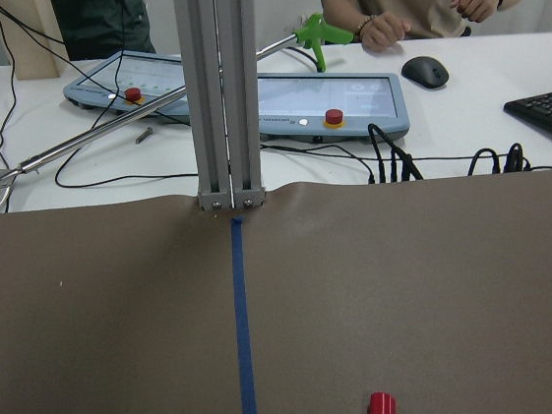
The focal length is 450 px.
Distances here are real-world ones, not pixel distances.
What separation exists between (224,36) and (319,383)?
0.276m

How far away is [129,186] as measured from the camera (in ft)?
2.249

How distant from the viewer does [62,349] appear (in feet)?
1.160

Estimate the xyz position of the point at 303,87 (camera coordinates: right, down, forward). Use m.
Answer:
(0.052, -0.228, 0.871)

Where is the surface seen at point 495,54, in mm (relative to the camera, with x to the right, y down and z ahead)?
(501, -348, 1056)

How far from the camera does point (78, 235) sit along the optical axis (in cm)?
45.4

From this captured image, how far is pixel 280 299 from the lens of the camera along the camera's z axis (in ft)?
1.283

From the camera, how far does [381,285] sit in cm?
40.2

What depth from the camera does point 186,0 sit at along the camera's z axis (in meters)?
0.342

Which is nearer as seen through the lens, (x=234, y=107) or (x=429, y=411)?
(x=429, y=411)

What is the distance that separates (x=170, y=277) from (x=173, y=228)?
0.066 m

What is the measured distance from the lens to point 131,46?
1317 millimetres

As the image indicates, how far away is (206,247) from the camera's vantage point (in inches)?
17.27

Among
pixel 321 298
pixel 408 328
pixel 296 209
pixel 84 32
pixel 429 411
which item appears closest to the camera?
pixel 429 411

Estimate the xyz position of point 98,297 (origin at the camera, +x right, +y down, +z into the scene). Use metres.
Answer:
(-0.156, 0.080, 0.394)

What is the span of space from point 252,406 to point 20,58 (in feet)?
3.127

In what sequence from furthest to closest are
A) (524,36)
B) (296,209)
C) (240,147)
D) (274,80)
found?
(524,36), (274,80), (296,209), (240,147)

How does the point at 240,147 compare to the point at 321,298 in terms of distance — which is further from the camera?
the point at 240,147

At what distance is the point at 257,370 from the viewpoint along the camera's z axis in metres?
0.340

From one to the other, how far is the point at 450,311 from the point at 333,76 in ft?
2.032

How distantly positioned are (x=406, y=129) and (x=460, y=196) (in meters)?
0.276

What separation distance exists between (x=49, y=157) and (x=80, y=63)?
0.456 meters

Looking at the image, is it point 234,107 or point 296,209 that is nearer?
point 234,107
